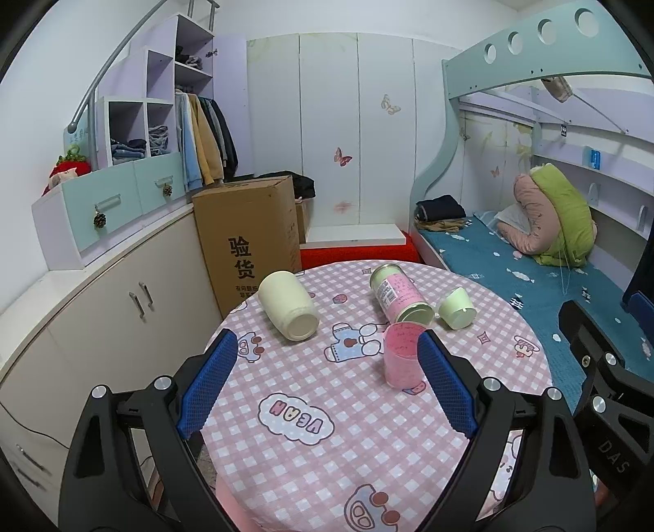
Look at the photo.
In which direction, right or left, would the small green cup near column 457, row 308 travel across the frame if it were taken away from the middle?
Right.

Of the pink-labelled can near column 399, row 293 and the cream cup near column 288, row 305, how many sit further left in the photo than the cream cup near column 288, row 305: one or none?
None.

To bring the cream cup near column 288, row 305 horizontally closer to the pink-labelled can near column 399, row 293, is moving it leftward in the image the wrong way?
Yes.

In the picture, is moving to the small green cup near column 457, row 308 from the centre a move towards or away from the left edge?
Away from.

